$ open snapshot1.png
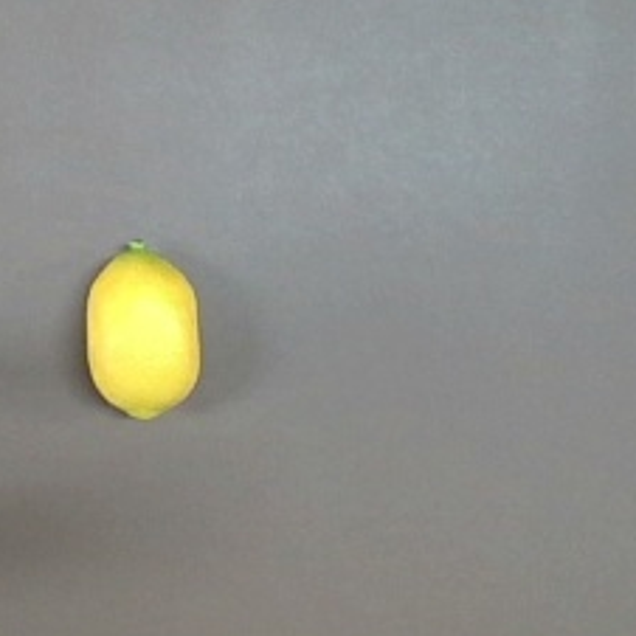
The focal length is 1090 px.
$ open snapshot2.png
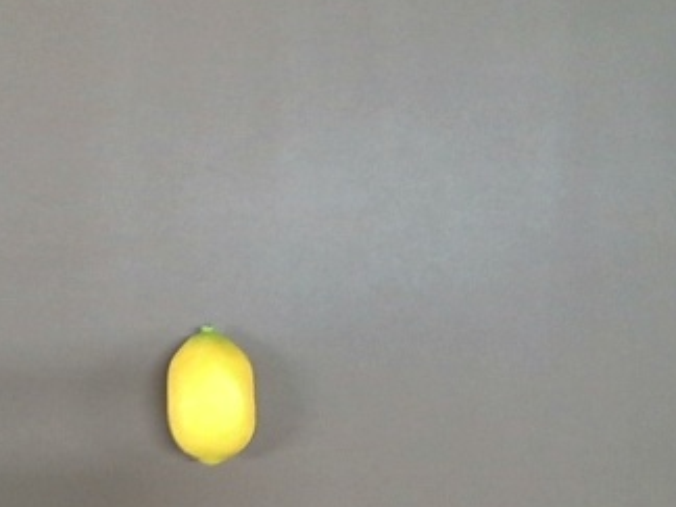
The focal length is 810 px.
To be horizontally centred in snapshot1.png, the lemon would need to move right.
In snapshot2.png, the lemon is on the left.
